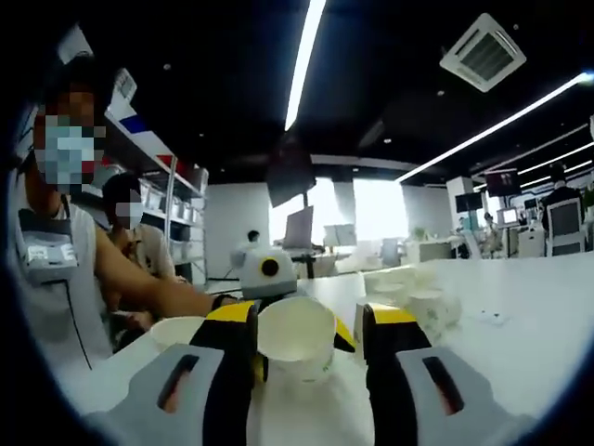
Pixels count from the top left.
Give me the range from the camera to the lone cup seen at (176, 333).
0.14 m
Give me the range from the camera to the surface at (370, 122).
3.22 m
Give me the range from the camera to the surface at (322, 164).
4.87 m
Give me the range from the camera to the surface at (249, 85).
2.14 m
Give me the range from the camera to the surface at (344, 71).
2.04 m
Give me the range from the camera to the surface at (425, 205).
5.66 m
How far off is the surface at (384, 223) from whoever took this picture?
5.28 m
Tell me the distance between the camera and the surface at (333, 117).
3.14 m
